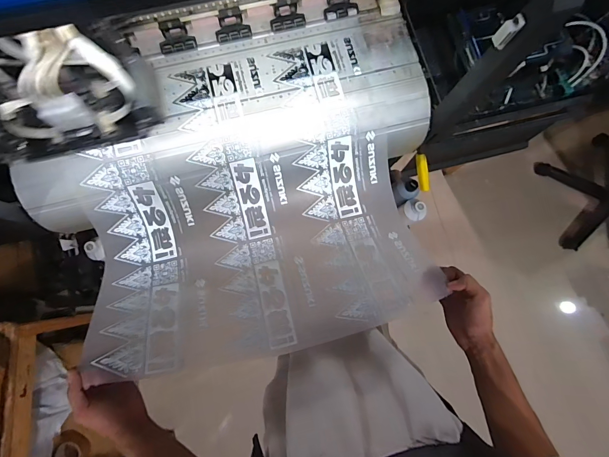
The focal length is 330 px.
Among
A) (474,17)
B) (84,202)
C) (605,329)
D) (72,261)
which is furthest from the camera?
(605,329)

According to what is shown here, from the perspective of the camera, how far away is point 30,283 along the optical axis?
1108 millimetres

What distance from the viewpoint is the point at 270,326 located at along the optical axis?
0.57 m

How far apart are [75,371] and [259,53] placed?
0.62m

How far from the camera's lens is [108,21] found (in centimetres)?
47.6

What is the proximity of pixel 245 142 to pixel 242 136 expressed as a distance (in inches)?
0.47

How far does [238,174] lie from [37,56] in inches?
13.68

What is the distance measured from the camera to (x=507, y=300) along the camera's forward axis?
1.75 meters

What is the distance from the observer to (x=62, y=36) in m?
0.44

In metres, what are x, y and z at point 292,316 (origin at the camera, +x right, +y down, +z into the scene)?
(-0.023, 0.153, 0.578)

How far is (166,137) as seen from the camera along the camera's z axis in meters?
0.58

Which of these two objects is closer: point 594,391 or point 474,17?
point 474,17

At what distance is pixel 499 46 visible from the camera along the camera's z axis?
446 millimetres

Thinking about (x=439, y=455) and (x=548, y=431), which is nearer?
(x=439, y=455)

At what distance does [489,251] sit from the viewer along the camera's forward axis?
5.733ft

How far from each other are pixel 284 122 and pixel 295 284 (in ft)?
0.99

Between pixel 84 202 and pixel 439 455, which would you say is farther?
pixel 84 202

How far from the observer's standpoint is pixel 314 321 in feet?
1.87

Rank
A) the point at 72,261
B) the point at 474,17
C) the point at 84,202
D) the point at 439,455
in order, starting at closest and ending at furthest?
the point at 439,455
the point at 84,202
the point at 474,17
the point at 72,261

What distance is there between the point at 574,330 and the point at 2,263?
240.9 centimetres

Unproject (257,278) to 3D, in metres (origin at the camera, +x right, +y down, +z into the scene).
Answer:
(-0.090, 0.095, 0.622)

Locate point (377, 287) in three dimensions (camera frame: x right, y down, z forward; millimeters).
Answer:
(127, 104, 595)

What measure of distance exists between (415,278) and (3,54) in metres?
0.75
